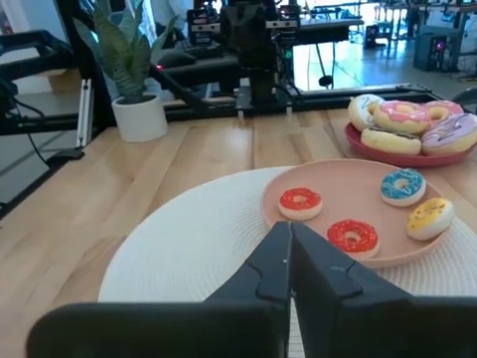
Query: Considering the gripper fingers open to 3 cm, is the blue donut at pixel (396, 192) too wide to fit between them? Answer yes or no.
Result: yes
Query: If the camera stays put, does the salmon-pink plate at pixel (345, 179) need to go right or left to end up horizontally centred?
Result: left
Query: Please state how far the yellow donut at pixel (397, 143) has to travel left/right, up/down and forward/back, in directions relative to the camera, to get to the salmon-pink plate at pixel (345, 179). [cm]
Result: left: 7.6, down: 4.8, back: 1.7
